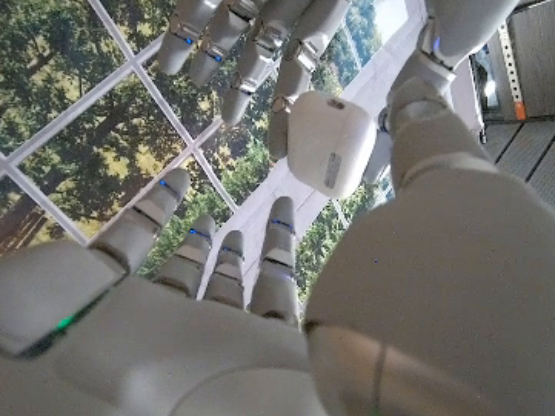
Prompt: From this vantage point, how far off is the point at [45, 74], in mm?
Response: Approximately 395 millimeters.

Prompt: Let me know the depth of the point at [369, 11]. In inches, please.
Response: Approximately 28.8 inches.

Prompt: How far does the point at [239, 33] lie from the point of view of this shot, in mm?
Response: Approximately 206 millimeters.

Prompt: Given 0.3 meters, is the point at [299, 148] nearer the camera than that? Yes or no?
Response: Yes.

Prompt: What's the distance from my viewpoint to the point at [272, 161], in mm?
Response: Approximately 619 millimeters.

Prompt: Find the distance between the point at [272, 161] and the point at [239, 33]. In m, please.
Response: Approximately 0.413 meters.

